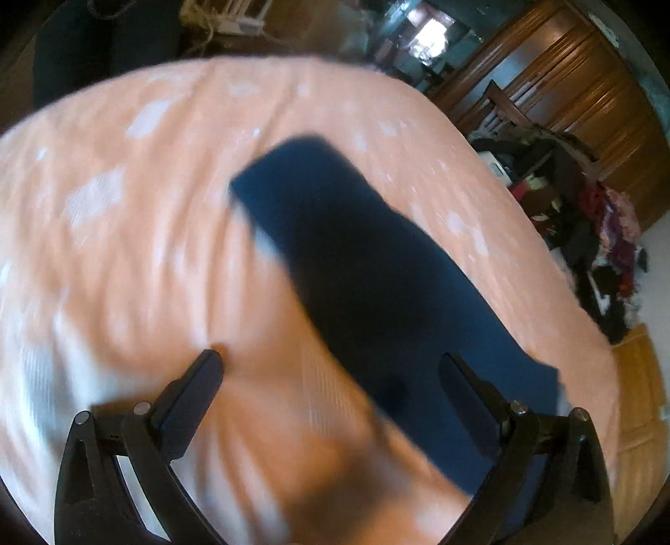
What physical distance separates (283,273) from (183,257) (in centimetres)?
4.9

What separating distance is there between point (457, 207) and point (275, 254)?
10.72 inches

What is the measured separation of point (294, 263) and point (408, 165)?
21.5cm

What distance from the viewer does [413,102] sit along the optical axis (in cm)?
53.8

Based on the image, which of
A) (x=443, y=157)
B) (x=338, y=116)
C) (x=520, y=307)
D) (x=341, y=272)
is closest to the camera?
(x=341, y=272)

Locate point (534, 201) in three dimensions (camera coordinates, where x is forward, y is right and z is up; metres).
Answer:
(1.218, 1.314, 0.496)

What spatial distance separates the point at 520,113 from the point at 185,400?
7.042ft

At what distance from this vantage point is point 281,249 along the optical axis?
12.8 cm

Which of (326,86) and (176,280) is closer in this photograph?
(176,280)

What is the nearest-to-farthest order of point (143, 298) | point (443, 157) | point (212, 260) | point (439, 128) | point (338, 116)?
point (143, 298)
point (212, 260)
point (338, 116)
point (443, 157)
point (439, 128)

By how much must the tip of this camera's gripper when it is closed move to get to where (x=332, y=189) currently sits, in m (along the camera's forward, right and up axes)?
(0.039, 0.000, 0.096)

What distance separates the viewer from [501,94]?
3.811 feet

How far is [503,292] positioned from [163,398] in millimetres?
358

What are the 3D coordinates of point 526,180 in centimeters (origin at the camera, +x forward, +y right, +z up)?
(117.8, 122.6, 61.3)

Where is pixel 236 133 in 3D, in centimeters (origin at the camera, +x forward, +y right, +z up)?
(15.2, -6.8, 10.2)

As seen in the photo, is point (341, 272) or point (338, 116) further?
point (338, 116)

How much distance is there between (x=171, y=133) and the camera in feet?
0.404

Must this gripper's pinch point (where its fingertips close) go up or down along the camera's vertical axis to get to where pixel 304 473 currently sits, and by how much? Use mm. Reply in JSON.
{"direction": "down", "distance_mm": 47}

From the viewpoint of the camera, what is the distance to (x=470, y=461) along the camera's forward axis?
0.404 feet

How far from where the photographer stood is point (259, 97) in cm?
19.0

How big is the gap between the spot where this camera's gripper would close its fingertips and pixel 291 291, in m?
0.035

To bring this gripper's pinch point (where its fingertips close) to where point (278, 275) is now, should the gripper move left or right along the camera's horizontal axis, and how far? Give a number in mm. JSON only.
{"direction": "left", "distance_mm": 26}

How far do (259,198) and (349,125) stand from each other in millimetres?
173

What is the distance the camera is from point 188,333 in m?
0.089

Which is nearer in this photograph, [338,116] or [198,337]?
[198,337]

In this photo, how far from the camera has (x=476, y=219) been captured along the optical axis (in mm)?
333

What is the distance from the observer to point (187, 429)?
0.062 m
